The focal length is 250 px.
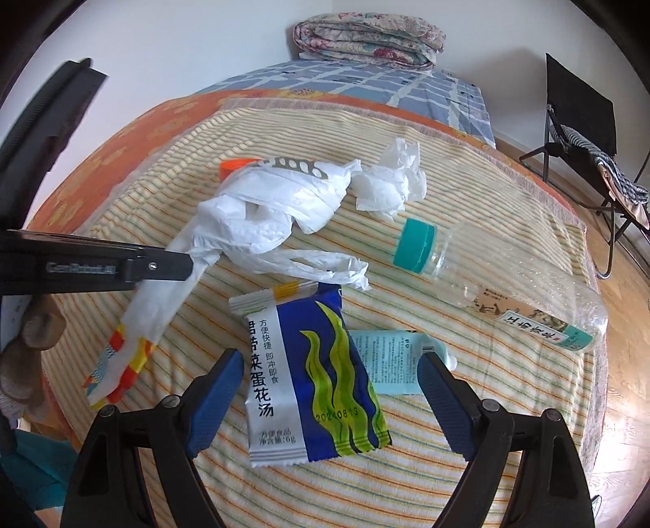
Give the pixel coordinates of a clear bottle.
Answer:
(488, 284)

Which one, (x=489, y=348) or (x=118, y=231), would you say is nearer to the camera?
(x=489, y=348)

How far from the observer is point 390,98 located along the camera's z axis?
476 millimetres

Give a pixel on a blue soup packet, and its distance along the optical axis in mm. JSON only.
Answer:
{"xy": [317, 377], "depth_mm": 112}

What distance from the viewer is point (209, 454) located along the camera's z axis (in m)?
0.105

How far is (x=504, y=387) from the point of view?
127 mm

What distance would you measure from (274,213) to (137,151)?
0.427m

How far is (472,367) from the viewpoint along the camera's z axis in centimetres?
13.5

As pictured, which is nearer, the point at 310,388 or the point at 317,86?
the point at 310,388

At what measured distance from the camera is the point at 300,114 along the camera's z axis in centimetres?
30.0

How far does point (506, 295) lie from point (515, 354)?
0.202ft

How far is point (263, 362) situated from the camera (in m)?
0.112

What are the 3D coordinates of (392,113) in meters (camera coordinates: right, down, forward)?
(0.115, -0.299, 0.357)

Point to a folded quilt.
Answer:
(365, 41)

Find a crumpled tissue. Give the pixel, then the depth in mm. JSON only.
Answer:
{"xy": [390, 178], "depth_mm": 169}

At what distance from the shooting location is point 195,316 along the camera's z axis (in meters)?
0.147

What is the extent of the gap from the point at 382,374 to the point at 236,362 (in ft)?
0.248

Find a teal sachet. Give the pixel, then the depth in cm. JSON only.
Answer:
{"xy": [393, 358], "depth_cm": 13.1}

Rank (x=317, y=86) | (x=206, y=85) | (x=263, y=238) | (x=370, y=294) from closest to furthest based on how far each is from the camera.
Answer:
(x=263, y=238) < (x=370, y=294) < (x=317, y=86) < (x=206, y=85)

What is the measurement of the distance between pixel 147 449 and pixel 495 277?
281 millimetres

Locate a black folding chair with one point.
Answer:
(581, 105)

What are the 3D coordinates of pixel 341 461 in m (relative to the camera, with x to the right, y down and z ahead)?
(0.008, 0.095, 0.108)

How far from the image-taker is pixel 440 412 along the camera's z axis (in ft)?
0.268
